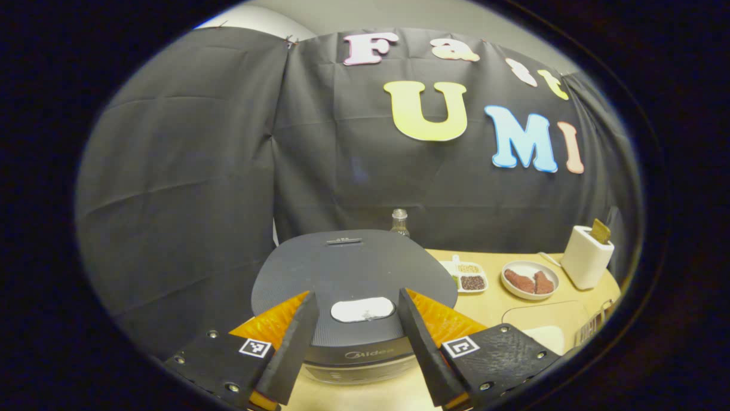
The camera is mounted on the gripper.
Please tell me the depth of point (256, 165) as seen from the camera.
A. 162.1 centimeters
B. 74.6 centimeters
B.

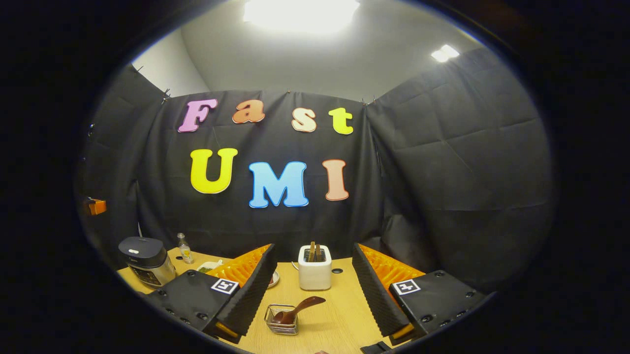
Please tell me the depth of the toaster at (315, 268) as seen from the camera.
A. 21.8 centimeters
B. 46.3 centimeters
B.

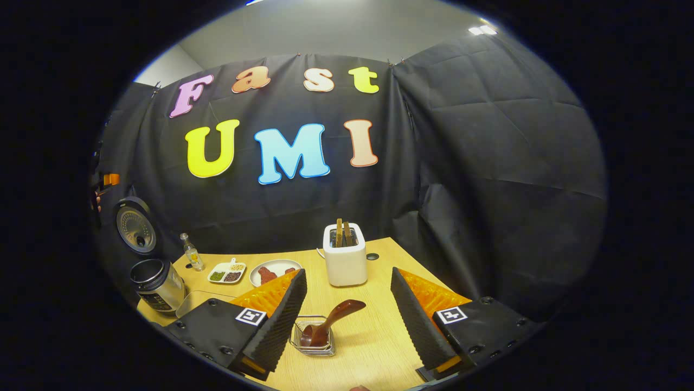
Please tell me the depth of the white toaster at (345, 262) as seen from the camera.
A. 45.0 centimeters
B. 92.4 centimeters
A.

